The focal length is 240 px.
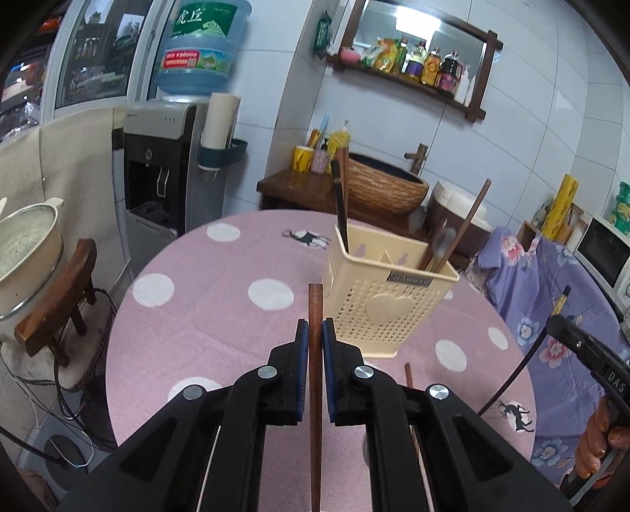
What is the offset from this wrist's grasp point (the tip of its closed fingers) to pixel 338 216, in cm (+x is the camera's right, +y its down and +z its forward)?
(2.4, -8.4, 11.4)

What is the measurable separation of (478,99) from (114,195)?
5.223 ft

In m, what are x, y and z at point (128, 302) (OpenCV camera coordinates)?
(-0.267, 0.055, 0.266)

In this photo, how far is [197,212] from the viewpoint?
2.530 feet

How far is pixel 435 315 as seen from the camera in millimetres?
424

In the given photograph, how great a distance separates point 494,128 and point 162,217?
1515mm

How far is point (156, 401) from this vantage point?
18.3cm

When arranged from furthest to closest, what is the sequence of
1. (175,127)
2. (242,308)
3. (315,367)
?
(175,127) → (242,308) → (315,367)

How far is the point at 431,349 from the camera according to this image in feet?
1.144

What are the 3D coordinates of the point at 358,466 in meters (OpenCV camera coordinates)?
(0.045, 0.212, 0.183)

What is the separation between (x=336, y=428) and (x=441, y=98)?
1.197m

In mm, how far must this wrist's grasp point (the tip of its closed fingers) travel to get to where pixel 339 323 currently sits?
139

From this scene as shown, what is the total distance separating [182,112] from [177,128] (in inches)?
1.96

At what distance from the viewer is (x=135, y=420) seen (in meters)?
0.156

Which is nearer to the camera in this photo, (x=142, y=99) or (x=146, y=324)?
(x=146, y=324)

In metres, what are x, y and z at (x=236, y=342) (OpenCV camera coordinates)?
(-0.099, 0.098, 0.281)

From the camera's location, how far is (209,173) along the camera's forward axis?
2.173 ft

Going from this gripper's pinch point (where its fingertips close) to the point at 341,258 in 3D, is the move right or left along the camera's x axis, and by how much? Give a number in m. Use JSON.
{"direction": "right", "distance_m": 0.024}

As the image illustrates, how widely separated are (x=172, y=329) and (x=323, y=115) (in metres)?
1.119

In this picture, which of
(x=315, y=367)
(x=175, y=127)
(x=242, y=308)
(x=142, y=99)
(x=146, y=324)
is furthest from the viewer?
(x=142, y=99)

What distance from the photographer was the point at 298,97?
30.97 inches

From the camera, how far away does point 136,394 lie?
0.179m

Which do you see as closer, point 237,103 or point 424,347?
point 424,347

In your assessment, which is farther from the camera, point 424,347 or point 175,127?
point 175,127

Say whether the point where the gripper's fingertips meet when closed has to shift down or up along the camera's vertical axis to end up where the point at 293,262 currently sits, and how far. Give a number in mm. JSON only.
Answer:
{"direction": "up", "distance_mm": 39}

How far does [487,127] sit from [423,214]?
602 millimetres

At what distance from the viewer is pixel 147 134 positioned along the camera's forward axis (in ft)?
1.720
